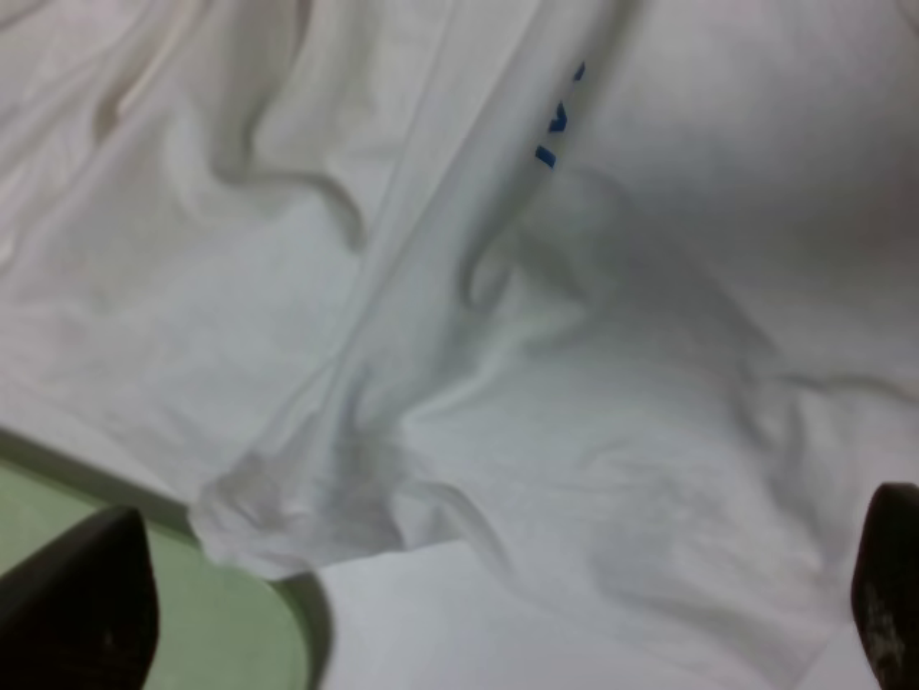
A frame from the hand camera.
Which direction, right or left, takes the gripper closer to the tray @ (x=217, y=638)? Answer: left
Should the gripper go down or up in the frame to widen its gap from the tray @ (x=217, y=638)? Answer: up
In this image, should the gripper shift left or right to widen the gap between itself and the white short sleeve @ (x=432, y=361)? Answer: right
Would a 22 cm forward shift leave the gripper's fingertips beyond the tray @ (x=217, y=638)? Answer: Yes.
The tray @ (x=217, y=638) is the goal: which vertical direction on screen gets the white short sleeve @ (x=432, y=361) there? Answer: down
